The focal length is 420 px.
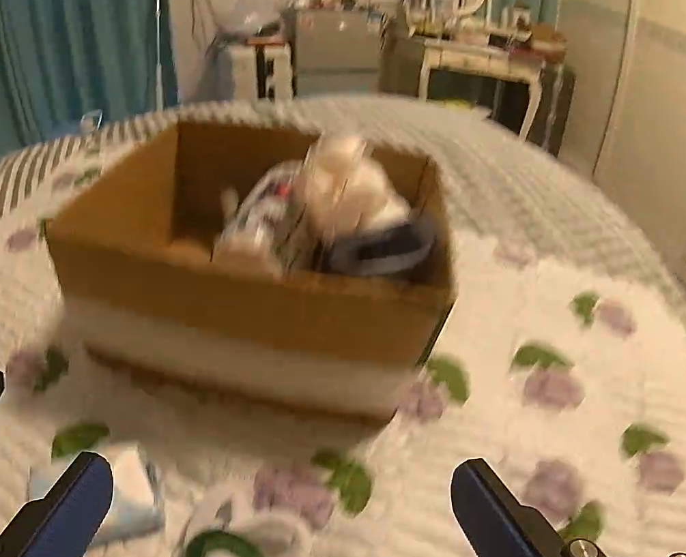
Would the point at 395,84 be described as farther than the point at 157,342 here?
Yes

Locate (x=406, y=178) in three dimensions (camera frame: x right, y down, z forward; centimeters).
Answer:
(5.3, -8.2, 33.7)

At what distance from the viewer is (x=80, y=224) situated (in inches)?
8.49

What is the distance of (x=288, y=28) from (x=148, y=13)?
0.757 metres

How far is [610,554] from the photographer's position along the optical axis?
18.4 cm

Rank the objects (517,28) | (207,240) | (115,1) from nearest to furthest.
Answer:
(207,240) → (115,1) → (517,28)

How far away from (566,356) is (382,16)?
188.8 cm

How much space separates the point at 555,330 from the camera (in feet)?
1.063

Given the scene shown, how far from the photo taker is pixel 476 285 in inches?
14.22

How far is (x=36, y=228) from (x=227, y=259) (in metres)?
0.286

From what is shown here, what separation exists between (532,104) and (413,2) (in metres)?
0.837

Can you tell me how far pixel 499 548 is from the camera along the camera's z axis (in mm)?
74

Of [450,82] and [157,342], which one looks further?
[450,82]

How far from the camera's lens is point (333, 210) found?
0.238m

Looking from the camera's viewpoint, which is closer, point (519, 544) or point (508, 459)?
point (519, 544)

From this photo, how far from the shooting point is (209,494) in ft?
0.649

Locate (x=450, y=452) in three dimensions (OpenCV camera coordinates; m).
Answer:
(0.068, 0.102, 0.234)

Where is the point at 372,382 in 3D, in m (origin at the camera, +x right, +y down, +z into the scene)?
(0.016, 0.055, 0.219)

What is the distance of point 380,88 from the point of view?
1.924 m

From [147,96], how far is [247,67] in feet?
2.244

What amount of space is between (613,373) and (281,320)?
278mm

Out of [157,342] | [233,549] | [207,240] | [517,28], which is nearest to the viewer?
[233,549]

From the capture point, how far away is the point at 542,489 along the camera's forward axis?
0.702 ft
